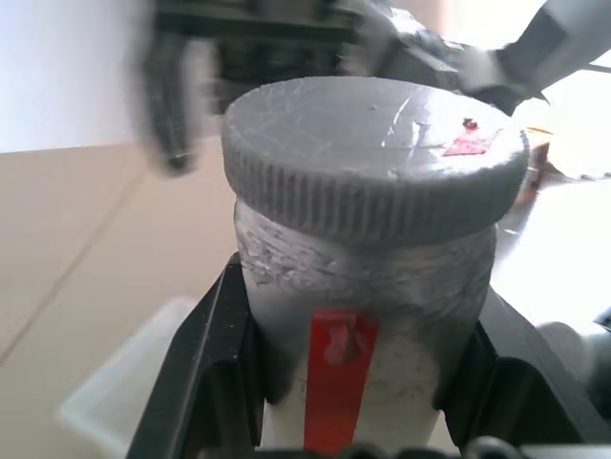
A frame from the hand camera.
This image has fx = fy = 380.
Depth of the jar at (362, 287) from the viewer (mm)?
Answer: It's 53 mm away.
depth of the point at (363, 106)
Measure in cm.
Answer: About 6.4 cm.
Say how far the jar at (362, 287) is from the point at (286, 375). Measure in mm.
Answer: About 24 mm.
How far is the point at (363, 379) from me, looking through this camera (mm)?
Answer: Its depth is about 60 mm.
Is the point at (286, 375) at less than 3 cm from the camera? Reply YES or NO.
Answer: NO.
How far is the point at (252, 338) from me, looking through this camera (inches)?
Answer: About 2.5 in.
